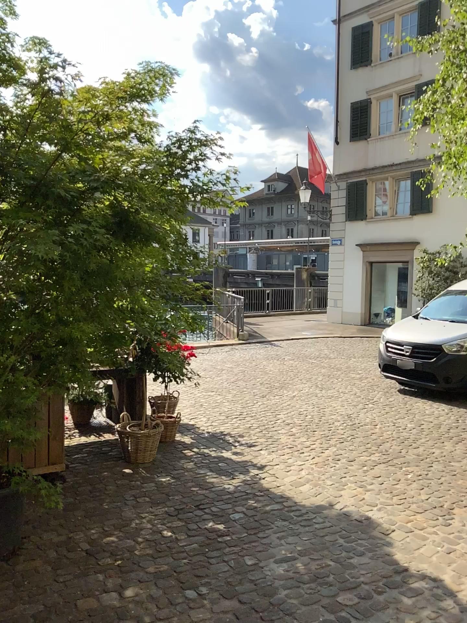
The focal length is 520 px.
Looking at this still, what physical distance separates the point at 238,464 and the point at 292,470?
471mm

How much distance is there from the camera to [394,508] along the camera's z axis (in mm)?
3592

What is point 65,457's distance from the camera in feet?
15.3

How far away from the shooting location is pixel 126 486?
397 cm

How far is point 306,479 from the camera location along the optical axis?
13.6 feet

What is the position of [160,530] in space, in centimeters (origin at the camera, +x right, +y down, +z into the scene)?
(-47, 139, 325)

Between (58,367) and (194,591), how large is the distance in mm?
1463

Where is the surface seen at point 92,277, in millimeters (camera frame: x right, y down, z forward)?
(-822, -186, 2986)

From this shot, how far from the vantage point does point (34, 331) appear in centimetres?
290

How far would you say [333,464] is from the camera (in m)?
4.46

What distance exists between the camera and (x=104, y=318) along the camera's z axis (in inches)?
124

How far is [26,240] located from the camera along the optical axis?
2.39m

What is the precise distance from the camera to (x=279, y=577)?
2729 millimetres

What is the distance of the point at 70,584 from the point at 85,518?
771 mm

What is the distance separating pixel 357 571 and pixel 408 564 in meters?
0.32

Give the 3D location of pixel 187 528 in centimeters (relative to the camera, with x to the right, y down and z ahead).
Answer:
(-30, 139, 329)
